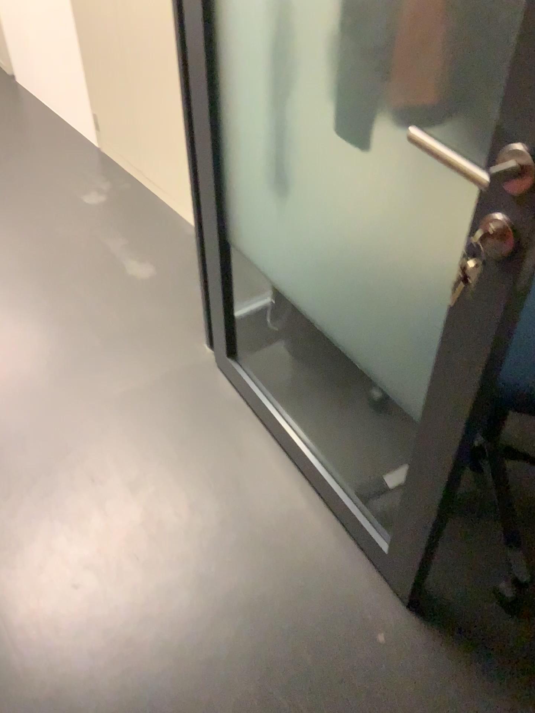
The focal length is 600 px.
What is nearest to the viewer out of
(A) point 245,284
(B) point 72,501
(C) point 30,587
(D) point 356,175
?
(D) point 356,175

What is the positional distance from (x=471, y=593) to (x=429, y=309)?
2.57 feet

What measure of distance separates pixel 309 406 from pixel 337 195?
885 mm

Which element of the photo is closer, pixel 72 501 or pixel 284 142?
pixel 284 142

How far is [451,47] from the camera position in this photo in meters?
0.74

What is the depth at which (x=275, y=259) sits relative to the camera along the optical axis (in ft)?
4.35

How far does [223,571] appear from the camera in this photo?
1404 mm

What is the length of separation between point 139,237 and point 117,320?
1.86 feet

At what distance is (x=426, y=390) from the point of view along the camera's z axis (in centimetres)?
97

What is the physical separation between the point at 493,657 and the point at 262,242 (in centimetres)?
102

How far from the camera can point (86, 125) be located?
3.32 meters

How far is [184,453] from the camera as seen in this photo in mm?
1665

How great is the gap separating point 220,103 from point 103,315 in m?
1.05

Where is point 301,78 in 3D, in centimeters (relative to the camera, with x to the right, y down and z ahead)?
(6, -46, 100)

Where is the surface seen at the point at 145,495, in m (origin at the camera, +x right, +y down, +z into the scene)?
(-0.32, 0.39, 1.56)

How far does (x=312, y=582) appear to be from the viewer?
1.38 meters

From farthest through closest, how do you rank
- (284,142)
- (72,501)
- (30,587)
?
(72,501)
(30,587)
(284,142)

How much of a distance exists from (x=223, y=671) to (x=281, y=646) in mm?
132

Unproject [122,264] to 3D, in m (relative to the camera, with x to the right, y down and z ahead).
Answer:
(-0.57, -0.34, 2.37)

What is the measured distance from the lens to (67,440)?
1.71 metres

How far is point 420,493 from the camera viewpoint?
1.09 meters

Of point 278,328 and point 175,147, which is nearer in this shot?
point 278,328
